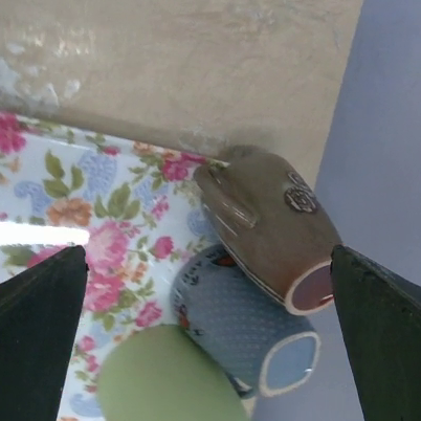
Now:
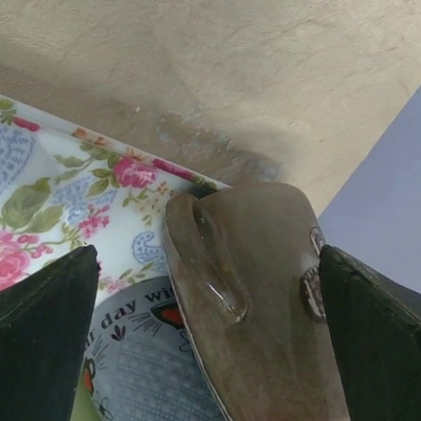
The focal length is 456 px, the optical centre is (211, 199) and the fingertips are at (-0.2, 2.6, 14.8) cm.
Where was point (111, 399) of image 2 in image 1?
[200, 320]
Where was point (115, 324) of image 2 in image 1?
[191, 276]
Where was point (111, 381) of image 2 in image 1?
[198, 310]
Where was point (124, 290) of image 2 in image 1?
[192, 258]
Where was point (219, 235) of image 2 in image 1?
[231, 187]
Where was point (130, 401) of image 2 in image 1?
[212, 316]
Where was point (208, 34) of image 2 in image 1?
[191, 81]
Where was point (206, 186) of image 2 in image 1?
[217, 166]
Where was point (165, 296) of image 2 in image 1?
[219, 253]
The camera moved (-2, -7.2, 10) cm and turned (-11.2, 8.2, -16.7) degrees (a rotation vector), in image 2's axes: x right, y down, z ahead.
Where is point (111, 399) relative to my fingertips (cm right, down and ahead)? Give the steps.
Same point in image 1: (200, 320)
Lens distortion: small
With the camera's turn undone = (200, 320) rotated by (11.2, -8.2, 16.7) degrees = (115, 213)
Parallax in y = 213 - 399 = -186 px
Pixels from centre = 213 - 199 = 14 px
Depth = (focal length * move down - pixels from centre * move ahead) / parallax = (456 * (-7.2) - 14 * 10) / (-186) = (-3283.2 - 140) / (-186) = -3423.2 / (-186) = 18.4 cm
Right of the camera = (x - centre x) * depth / focal length = (111 - 211) * 18.4 / 456 = -4.0 cm
Down from the camera = (y - centre y) * depth / focal length = (399 - 199) * 18.4 / 456 = 8.1 cm
From the fingertips = (right, down, depth) - fingertips = (-4.0, 8.1, 18.4) - (-0.2, 2.6, 14.8) = (-3.8, 5.5, 3.6) cm
Between the fingers? no
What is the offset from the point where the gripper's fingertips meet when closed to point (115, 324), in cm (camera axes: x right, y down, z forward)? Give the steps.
Same point in image 1: (191, 276)
Lens distortion: small
With the camera's turn undone = (191, 276) rotated by (11.2, -8.2, 16.7) degrees = (117, 169)
Parallax in y = 169 - 324 = -155 px
Pixels from centre = 169 - 199 = -30 px
Depth = (focal length * move down - pixels from centre * move ahead) / parallax = (456 * (-7.2) - (-30) * 10) / (-155) = (-3283.2 - (-300)) / (-155) = -2983.2 / (-155) = 19.2 cm
Right of the camera = (x - centre x) * depth / focal length = (115 - 211) * 19.2 / 456 = -4.0 cm
Down from the camera = (y - centre y) * depth / focal length = (324 - 199) * 19.2 / 456 = 5.3 cm
From the fingertips = (right, down, depth) - fingertips = (-4.0, 5.3, 19.2) - (-0.2, 2.6, 14.8) = (-3.8, 2.7, 4.4) cm
Between the fingers? no
